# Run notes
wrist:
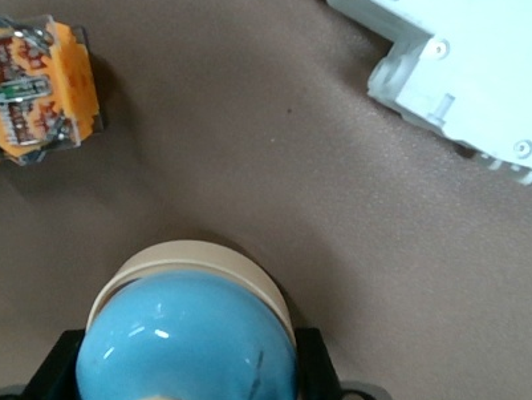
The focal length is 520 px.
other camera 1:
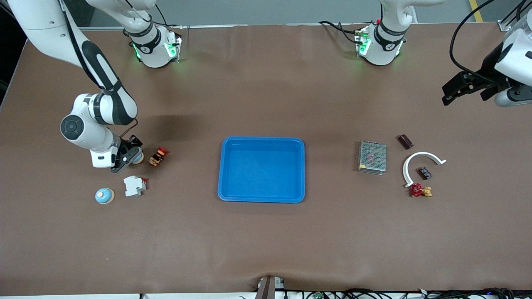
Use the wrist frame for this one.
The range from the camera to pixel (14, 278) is sixteen centimetres.
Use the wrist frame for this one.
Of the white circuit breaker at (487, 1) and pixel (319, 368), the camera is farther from pixel (319, 368).
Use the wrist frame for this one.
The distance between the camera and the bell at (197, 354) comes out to twelve centimetres.
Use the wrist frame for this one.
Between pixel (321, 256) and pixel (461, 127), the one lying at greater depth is pixel (321, 256).
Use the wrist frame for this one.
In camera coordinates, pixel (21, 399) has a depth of eleven centimetres.
